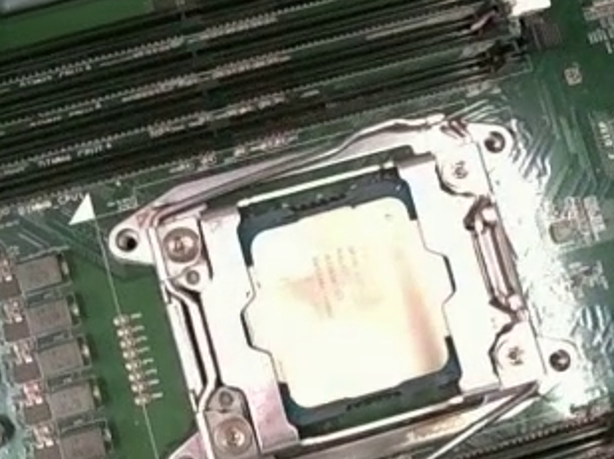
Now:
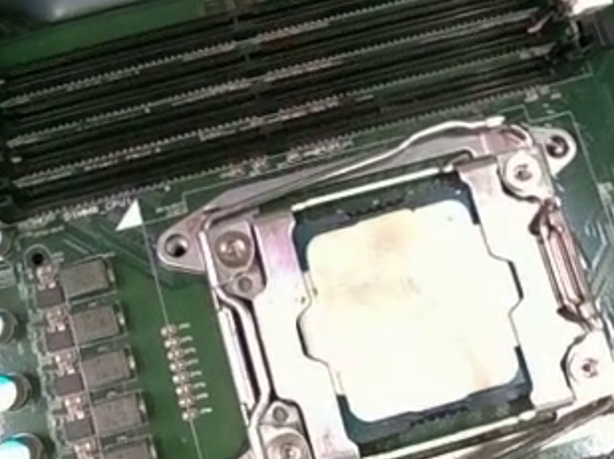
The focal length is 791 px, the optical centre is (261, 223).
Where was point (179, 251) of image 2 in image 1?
[130, 244]
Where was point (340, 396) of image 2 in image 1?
[282, 383]
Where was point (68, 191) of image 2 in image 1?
[22, 187]
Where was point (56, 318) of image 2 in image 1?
[13, 310]
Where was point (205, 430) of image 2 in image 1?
[156, 414]
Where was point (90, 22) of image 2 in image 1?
[40, 15]
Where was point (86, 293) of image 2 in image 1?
[40, 287]
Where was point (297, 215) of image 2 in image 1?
[242, 211]
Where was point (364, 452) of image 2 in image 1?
[303, 434]
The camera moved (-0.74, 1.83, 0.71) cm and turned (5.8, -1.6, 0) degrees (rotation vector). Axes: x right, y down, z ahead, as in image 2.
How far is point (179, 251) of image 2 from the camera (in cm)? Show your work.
In image 1: (130, 244)
Lens distortion: small
Corrected for the turn = (130, 244) rotated by (-5.8, 1.6, 0) degrees = (152, 324)
Shift in y = 324 − 251 = 73 px
Pixels from centre = 324 − 223 = 101 px
Depth = (focal length × move down − pixels from centre × move ahead) / shift = (791 × 1.83 − 101 × 0.71) / 73 = (1447.53 − 71.71) / 73 = 1375.82 / 73 = 18.8 cm
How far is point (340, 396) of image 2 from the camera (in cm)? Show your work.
In image 1: (282, 383)
Lens distortion: small
Corrected for the turn = (282, 383) rotated by (-5.8, 1.6, 0) degrees = (305, 469)
Shift in y = 469 − 396 = 73 px
Pixels from centre = 469 − 223 = 246 px
Depth = (focal length × move down − pixels from centre × move ahead) / shift = (791 × 1.83 − 246 × 0.71) / 73 = (1447.53 − 174.66) / 73 = 1272.87 / 73 = 17.4 cm
